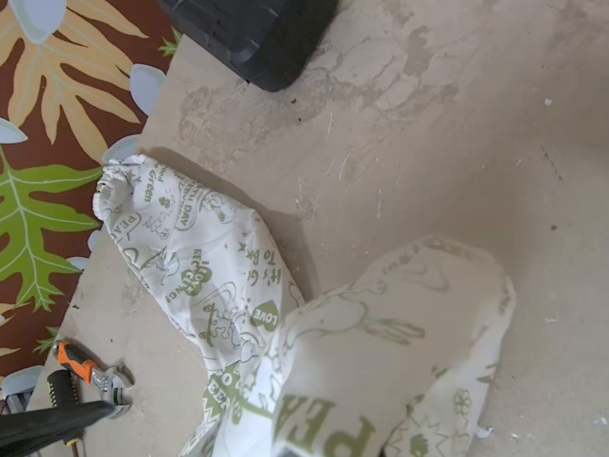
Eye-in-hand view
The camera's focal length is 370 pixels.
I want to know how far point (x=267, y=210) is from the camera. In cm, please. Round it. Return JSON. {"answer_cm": 41}
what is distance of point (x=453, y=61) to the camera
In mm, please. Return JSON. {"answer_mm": 314}
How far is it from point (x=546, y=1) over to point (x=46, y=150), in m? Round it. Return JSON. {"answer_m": 0.64}
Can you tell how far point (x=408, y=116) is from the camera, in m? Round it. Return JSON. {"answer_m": 0.33}
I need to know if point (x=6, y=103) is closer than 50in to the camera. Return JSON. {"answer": true}
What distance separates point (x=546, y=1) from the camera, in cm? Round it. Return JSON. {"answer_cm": 28}
